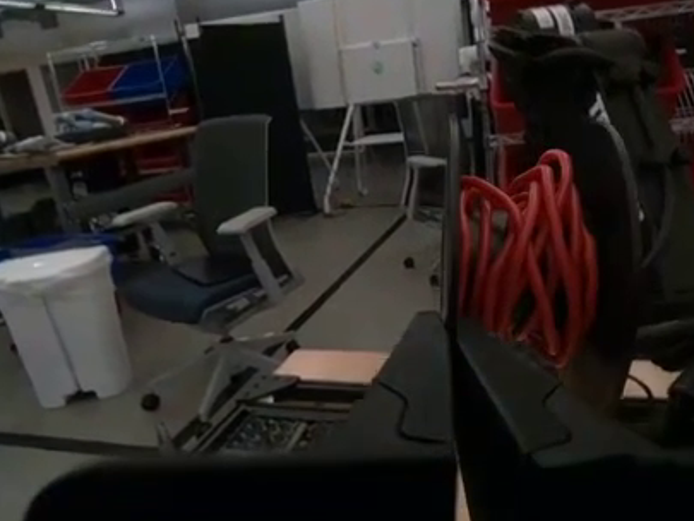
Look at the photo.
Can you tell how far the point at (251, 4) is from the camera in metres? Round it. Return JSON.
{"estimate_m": 5.5}
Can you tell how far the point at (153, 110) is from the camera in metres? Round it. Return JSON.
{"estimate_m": 4.8}
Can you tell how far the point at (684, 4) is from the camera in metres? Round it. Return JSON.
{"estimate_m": 1.4}
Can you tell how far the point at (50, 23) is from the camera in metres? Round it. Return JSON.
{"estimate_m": 5.7}
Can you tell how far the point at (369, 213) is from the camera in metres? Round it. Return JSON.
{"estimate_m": 5.0}
